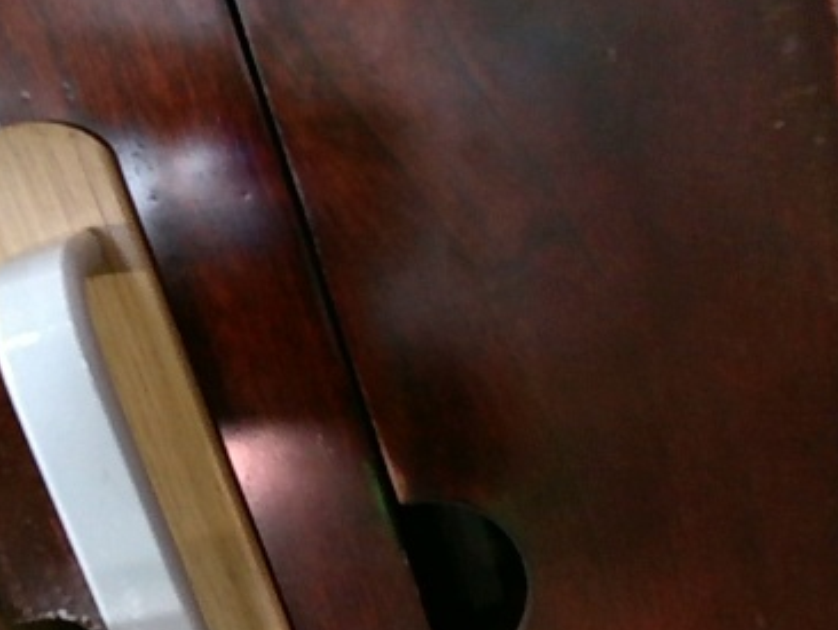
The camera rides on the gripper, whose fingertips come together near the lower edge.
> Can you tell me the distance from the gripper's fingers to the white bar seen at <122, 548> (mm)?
Around 36mm, I'd say.
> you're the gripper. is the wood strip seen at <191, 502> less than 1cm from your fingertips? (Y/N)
N
